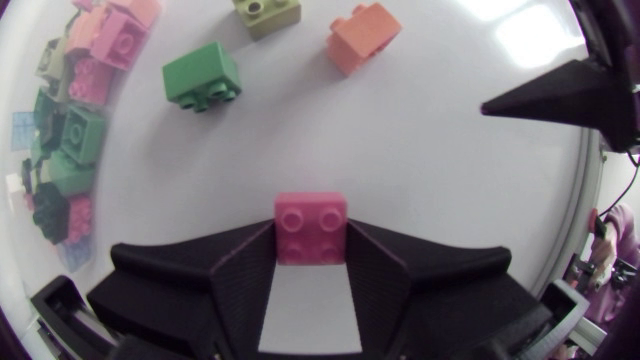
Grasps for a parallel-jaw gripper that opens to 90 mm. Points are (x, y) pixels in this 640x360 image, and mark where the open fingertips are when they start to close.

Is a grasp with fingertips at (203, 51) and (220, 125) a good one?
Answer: Yes

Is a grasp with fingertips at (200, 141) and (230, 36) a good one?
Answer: Yes

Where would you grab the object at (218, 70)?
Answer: [[191, 145], [227, 31]]

